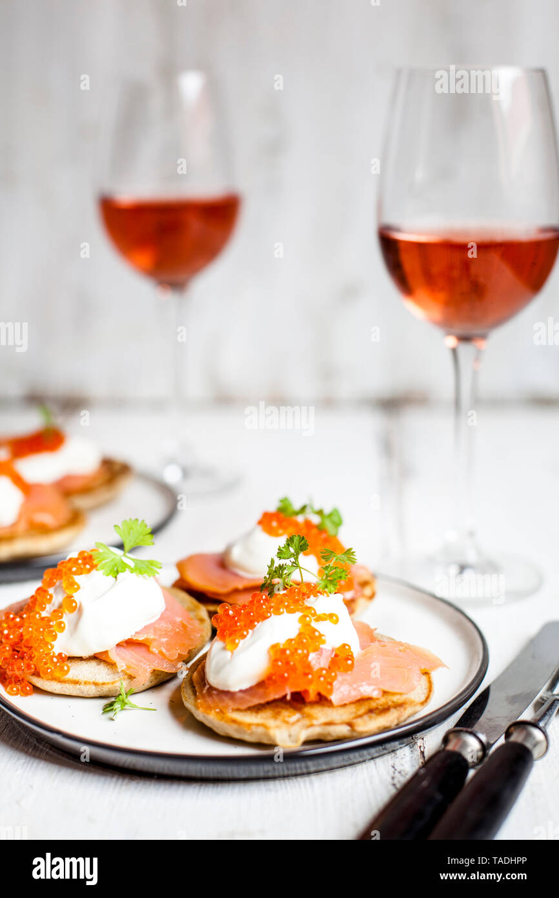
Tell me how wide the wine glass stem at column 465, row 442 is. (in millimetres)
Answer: That'd be about 9 mm.
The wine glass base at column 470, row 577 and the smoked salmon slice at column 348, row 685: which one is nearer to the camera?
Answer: That would be the smoked salmon slice.
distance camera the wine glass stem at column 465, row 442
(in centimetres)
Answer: 62.8 cm or so.
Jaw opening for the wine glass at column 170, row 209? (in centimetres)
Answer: About 7.1 cm, judging by the image.
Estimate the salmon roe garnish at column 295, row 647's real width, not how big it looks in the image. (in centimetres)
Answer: 3.3 cm, roughly.
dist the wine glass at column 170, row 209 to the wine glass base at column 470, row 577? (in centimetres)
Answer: The distance is about 26.0 cm.
